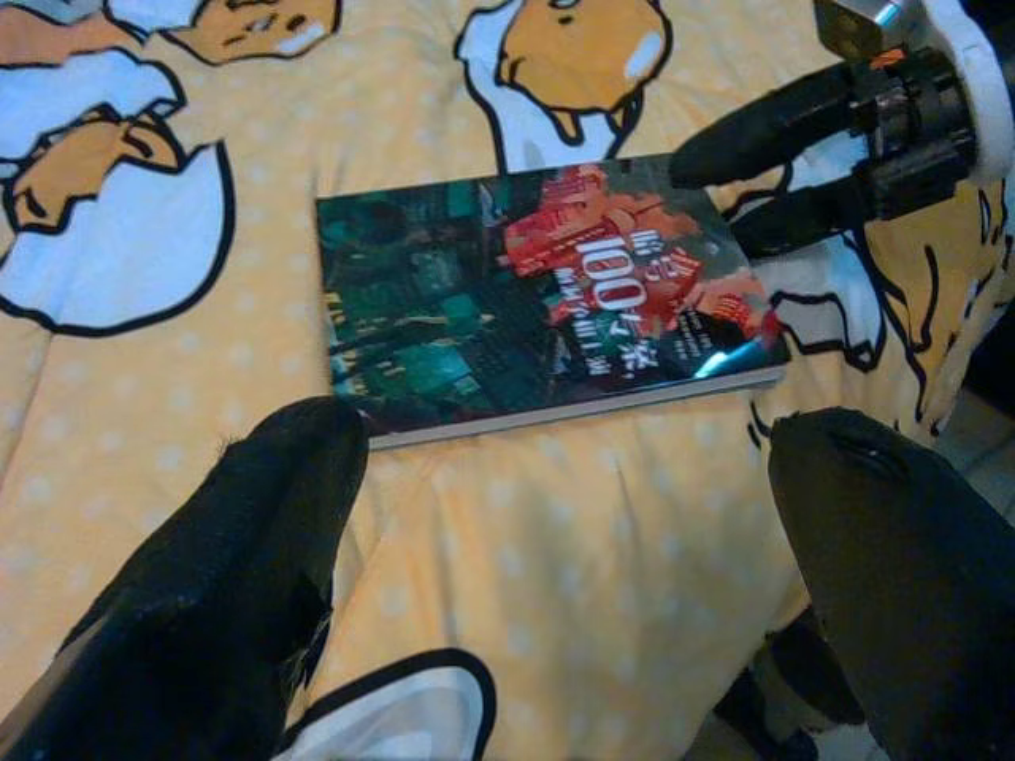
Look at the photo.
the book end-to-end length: 7.9 in.
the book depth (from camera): 12.0 in.
